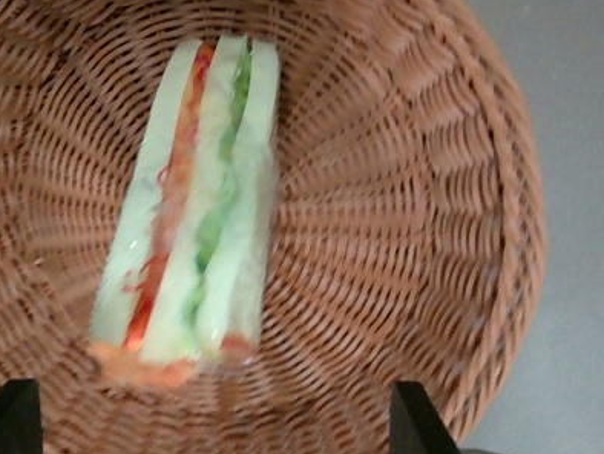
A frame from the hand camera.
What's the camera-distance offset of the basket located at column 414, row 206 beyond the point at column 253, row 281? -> around 6.5 centimeters
